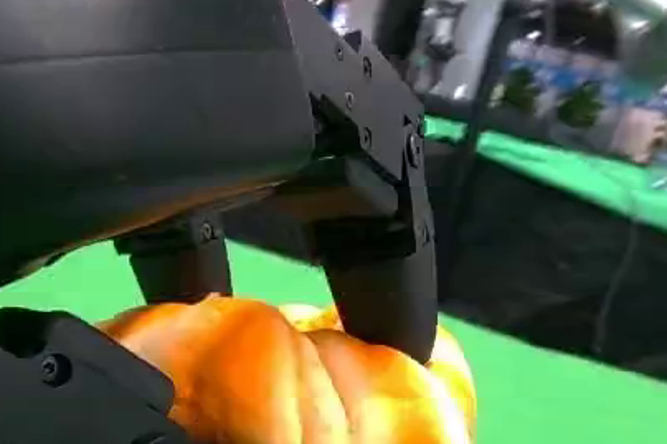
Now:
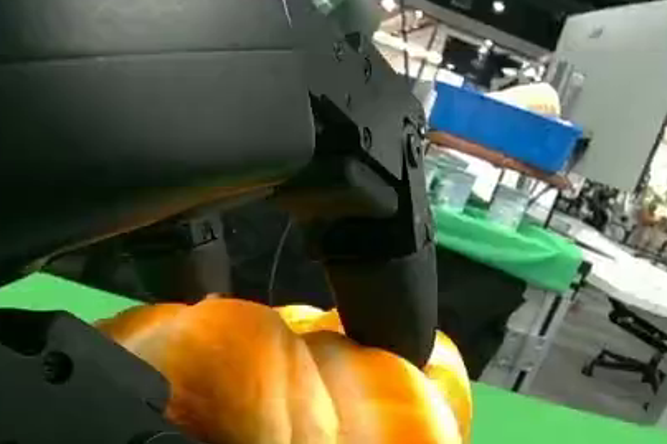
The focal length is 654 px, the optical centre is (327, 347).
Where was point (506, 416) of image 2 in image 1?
out of view
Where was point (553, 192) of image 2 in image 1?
out of view
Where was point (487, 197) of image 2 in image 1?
out of view
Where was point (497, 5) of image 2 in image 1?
out of view
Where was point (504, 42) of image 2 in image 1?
out of view
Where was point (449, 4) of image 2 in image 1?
out of view
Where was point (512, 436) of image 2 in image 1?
out of view
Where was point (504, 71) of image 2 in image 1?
out of view
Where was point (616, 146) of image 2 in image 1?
out of view
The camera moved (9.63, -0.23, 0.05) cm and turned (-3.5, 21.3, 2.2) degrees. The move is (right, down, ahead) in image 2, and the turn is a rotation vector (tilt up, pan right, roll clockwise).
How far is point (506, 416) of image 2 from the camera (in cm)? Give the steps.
Same point in image 1: out of view, so can't triangulate
Estimated depth ≈ 51.0 cm
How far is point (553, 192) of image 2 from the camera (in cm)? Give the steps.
Same point in image 1: out of view, so can't triangulate
Estimated depth ≈ 106.9 cm
